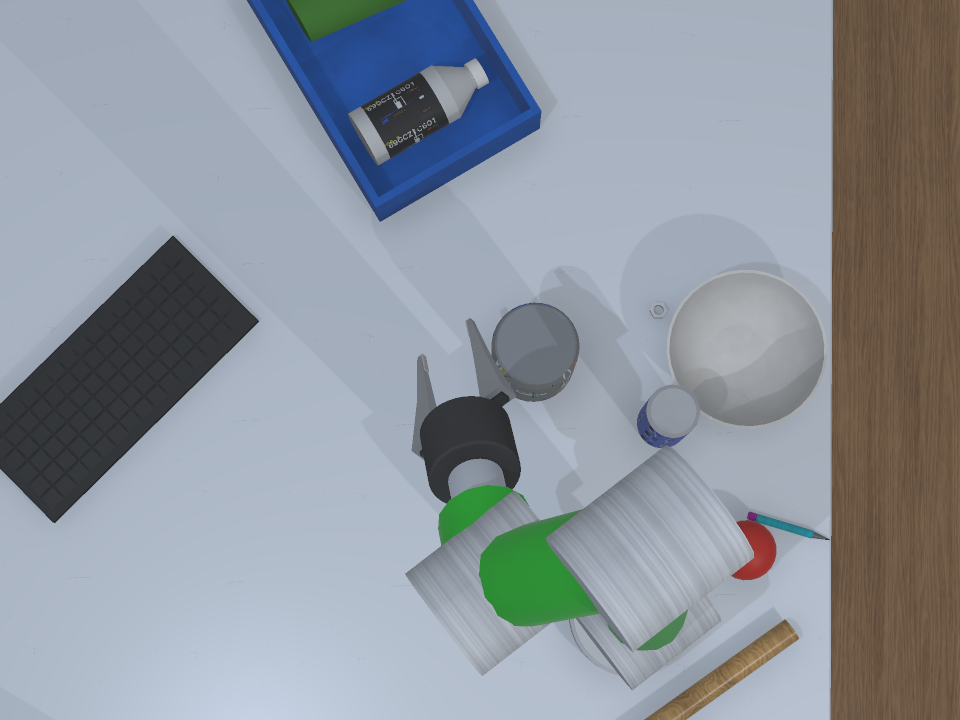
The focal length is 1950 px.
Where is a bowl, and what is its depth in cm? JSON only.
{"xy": [747, 348], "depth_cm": 206.4}
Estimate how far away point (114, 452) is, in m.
2.043
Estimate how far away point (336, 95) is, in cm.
210.2
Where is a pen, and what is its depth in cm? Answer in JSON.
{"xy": [784, 526], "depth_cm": 203.5}
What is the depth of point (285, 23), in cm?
211.3
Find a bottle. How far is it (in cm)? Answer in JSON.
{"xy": [416, 108], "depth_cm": 203.6}
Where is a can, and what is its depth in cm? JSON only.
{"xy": [668, 416], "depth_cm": 192.5}
